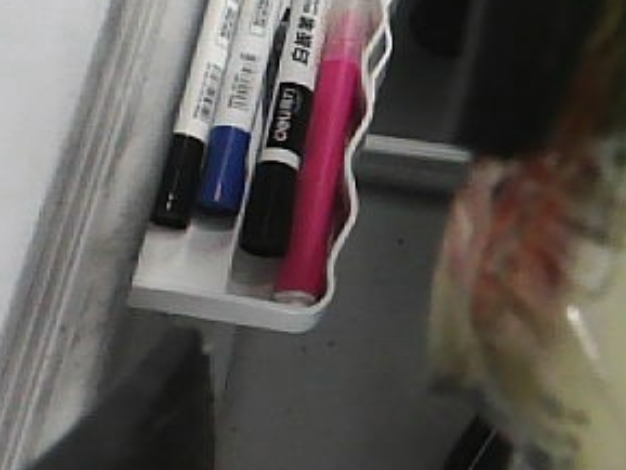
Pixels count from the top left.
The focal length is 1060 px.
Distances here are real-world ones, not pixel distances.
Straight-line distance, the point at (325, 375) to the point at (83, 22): 35.2 in.
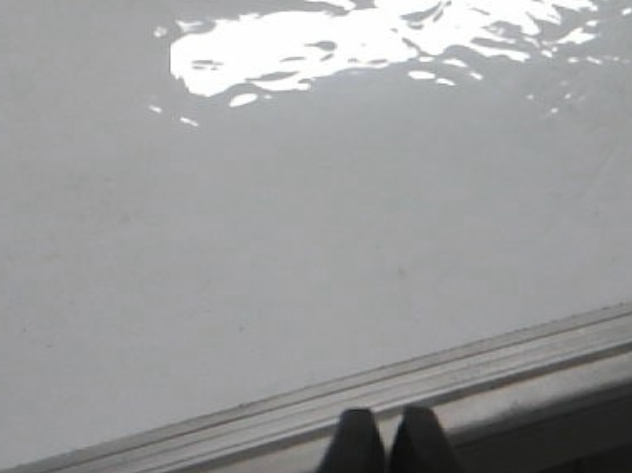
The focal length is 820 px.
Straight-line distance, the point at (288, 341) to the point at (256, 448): 1.0 in.
